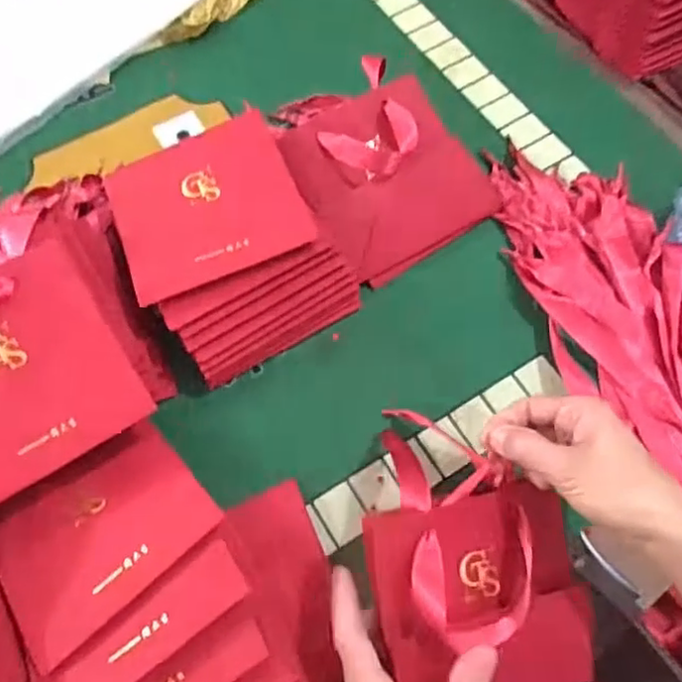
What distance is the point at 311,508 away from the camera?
1.566 feet

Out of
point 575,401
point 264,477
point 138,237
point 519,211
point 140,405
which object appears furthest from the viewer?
point 264,477

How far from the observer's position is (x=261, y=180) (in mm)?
516

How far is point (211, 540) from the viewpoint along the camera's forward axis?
42.6 centimetres

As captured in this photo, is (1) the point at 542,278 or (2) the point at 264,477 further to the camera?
(2) the point at 264,477

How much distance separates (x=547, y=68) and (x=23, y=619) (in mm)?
660

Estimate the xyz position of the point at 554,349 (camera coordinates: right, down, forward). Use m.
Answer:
(0.169, 0.007, 0.500)

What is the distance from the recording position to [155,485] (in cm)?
45.5

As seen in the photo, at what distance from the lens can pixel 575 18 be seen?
64.2cm

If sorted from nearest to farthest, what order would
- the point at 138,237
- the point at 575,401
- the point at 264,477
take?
the point at 575,401 → the point at 138,237 → the point at 264,477

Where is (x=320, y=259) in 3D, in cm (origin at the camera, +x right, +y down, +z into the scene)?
(-1.5, -6.4, 50.4)

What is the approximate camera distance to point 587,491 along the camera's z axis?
36.5 centimetres

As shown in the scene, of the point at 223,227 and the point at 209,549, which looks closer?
the point at 209,549

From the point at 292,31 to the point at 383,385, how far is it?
38.4 centimetres

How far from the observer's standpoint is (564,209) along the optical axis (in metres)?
0.533

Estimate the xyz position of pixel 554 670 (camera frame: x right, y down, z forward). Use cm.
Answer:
(13.5, 20.8, 39.6)

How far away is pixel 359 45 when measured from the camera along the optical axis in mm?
670

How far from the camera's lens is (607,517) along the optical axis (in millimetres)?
359

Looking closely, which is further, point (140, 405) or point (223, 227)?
point (223, 227)

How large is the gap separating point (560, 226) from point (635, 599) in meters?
0.289

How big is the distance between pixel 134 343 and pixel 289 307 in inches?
4.73

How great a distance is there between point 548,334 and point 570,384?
44 millimetres

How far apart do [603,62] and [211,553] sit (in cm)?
57.6
